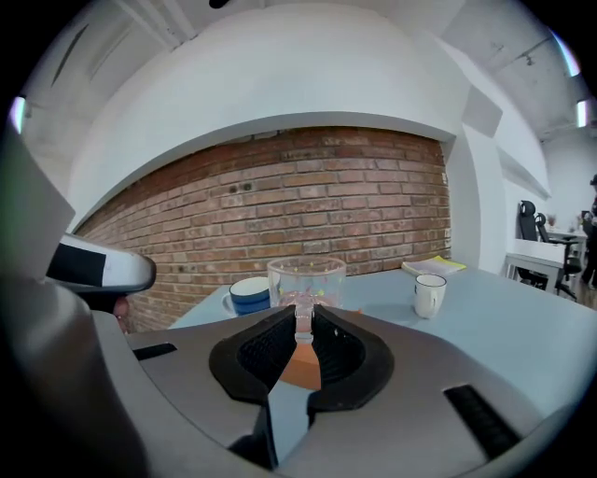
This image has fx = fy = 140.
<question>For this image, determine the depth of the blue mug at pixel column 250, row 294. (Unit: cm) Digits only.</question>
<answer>18.9</answer>
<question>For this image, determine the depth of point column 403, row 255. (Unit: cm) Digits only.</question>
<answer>59.5</answer>
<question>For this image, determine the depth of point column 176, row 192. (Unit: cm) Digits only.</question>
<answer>57.3</answer>
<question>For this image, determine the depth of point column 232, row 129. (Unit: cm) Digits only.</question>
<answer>43.8</answer>
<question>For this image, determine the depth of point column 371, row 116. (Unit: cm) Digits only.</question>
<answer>41.8</answer>
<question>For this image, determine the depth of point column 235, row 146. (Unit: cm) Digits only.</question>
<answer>54.9</answer>
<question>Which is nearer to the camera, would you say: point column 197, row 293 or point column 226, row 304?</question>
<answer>point column 226, row 304</answer>
